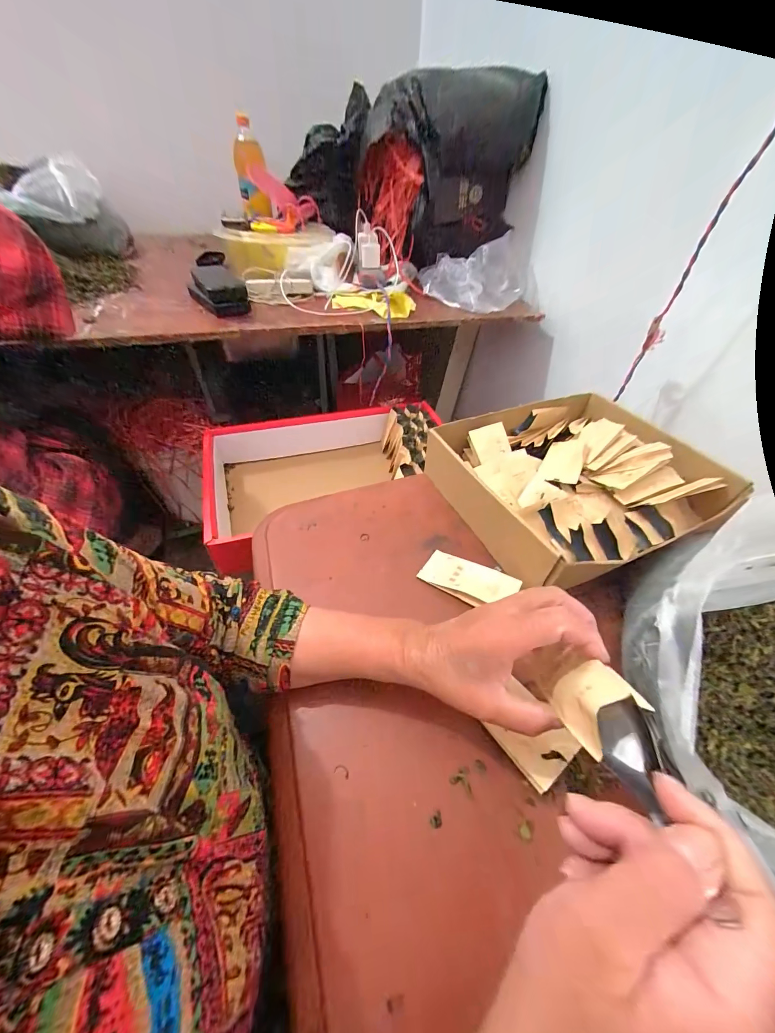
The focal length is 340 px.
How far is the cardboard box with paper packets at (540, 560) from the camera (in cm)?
48.0
